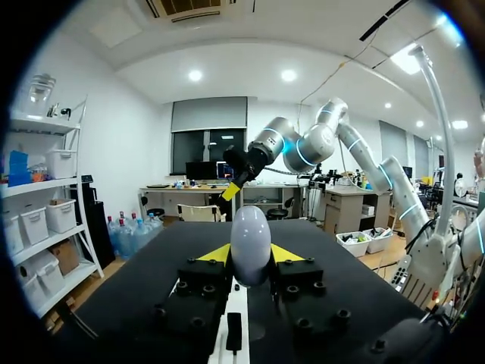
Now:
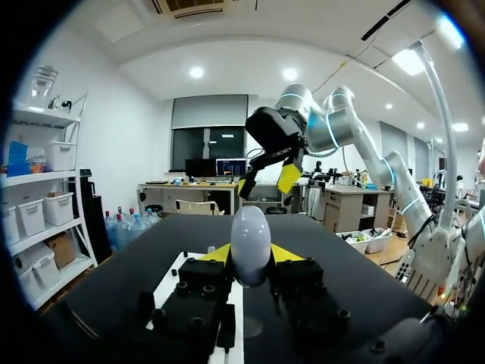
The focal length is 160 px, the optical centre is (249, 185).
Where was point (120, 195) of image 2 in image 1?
[121, 199]
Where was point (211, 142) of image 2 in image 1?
[211, 144]
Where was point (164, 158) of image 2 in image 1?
[164, 161]
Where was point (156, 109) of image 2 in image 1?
[155, 113]
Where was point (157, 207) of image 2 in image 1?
[158, 211]
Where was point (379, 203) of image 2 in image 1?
[379, 203]
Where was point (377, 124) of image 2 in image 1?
[376, 123]
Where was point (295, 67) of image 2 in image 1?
[294, 68]
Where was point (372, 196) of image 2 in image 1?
[372, 197]
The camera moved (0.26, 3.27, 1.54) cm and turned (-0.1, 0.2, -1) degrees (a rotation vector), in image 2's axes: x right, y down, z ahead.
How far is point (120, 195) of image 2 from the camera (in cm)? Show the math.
In image 1: (121, 199)
Lens distortion: too large to triangulate
Estimated depth ~ 173.5 cm
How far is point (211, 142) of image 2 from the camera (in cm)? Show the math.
In image 1: (211, 144)
Lens distortion: small
Corrected for the turn = (211, 144) rotated by (0.1, -0.2, 1) degrees = (211, 143)
Disparity in y = 143 - 142 = 1 px, too small to triangulate
Estimated depth ~ 300.2 cm
